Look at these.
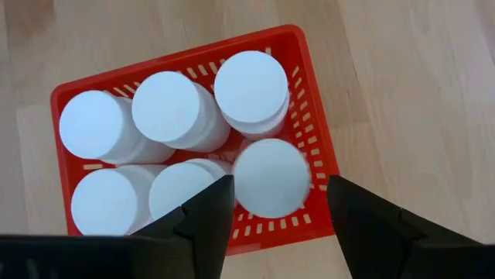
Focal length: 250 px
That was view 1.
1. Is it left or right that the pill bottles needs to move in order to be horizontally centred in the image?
right
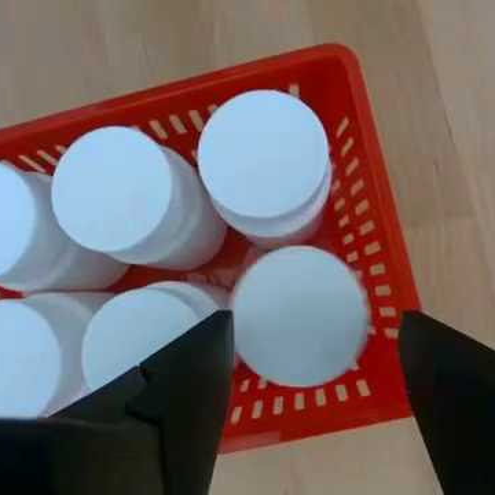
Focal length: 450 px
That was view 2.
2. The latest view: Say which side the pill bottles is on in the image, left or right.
left
